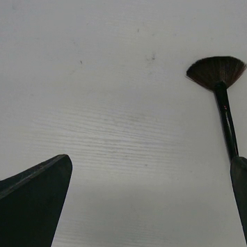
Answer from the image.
For the next grasp on the fan brush at [218, 80], shift left or shift right?
Right.
Is the gripper going to be short of the fan brush at [218, 80] even after moving 20 inches in the direction it points? Write 1 for yes and 0 for no.
0
